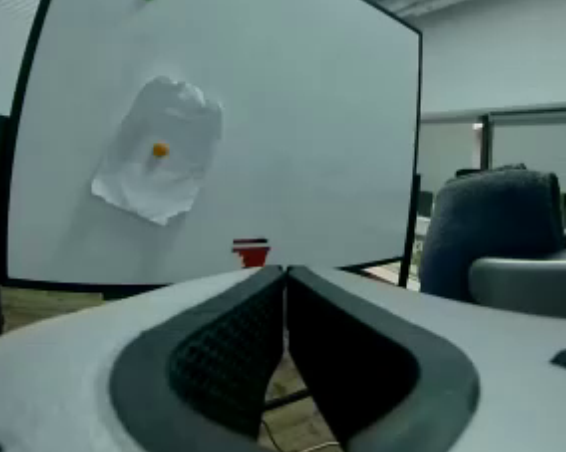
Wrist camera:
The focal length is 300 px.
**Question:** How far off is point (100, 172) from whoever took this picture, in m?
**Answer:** 0.531 metres

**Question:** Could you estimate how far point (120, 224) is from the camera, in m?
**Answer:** 0.584 metres

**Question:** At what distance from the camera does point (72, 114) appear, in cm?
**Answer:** 47.5 centimetres

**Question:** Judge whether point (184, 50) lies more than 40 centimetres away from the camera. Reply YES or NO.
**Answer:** YES

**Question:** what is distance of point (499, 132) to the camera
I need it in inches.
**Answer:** 86.8 inches

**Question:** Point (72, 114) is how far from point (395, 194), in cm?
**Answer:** 98.1 centimetres

